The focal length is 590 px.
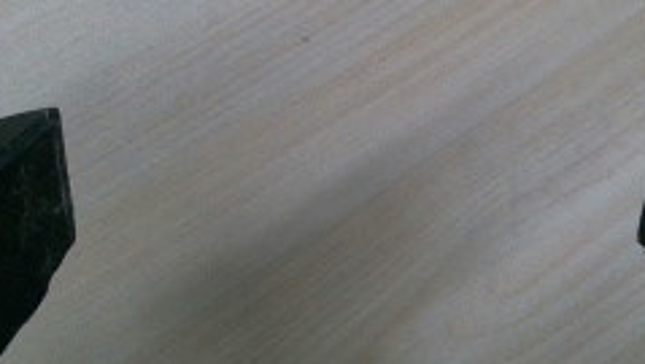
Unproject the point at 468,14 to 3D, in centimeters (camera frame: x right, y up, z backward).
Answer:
(3.7, 4.3, -14.7)

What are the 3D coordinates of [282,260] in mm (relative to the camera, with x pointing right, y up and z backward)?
(-9, -18, -138)

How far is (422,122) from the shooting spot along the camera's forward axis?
14.4 cm

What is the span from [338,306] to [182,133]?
54mm

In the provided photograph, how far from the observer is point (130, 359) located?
0.13 metres

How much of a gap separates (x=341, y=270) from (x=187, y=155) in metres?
0.04

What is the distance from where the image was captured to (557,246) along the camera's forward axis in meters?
0.15

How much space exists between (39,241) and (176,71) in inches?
2.56

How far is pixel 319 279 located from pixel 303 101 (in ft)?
0.14

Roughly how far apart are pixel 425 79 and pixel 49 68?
9.0 cm

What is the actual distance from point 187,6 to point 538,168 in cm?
9.5

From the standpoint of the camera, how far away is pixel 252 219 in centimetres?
13.8

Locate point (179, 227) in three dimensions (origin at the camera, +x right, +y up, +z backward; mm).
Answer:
(-33, -10, -136)

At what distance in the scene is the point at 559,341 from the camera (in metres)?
0.14

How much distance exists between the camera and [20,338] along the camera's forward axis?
0.427 feet

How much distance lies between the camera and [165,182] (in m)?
0.14

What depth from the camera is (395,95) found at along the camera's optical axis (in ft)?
0.47

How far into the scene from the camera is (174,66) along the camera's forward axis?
0.452ft
